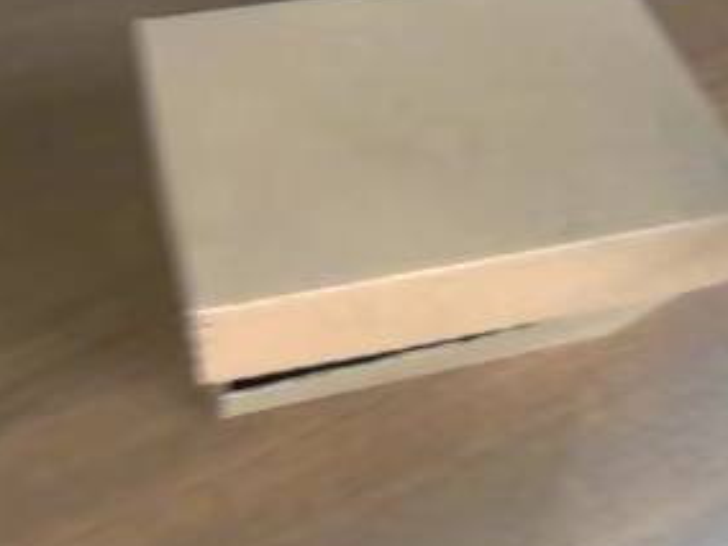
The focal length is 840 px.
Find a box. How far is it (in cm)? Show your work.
Position in the image: (455, 173)
Endpoints: (168, 220), (718, 120)
Size in the image = sqrt((718 - 168)**2 + (220 - 120)**2) = 559 px
Actual size ~ 19.6 cm
Distance = focal length * actual size / size in the image = 840 * 19.6 / 559 = 29.5 cm
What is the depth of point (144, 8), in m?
0.430
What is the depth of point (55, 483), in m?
0.364
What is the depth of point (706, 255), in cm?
28.5
